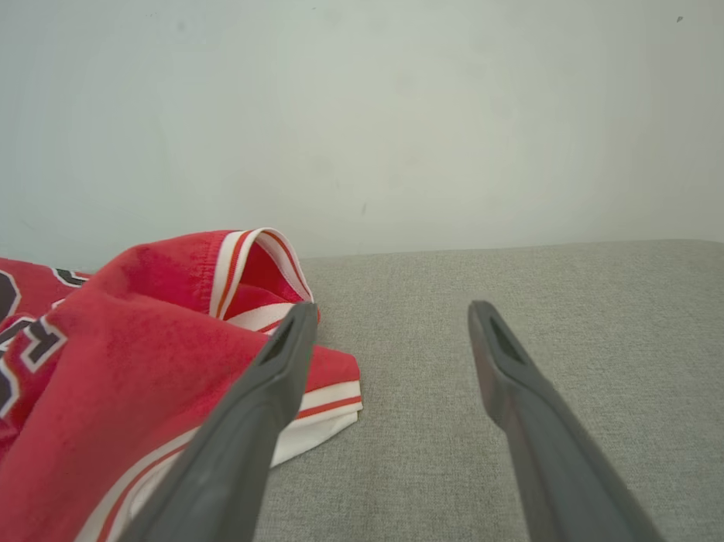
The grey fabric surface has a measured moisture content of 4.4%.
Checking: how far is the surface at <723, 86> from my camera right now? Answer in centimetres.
38.1
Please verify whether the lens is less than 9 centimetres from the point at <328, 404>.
No.
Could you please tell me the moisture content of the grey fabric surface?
4.4%
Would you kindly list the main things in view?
Red garment, grey fabric surface, pale wall, two gripper fingers
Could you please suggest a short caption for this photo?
Gripper approaching a red garment
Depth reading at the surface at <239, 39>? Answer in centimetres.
45.8
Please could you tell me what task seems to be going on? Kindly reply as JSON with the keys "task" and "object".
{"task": "possibly picking up or folding cloth", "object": "red garment"}
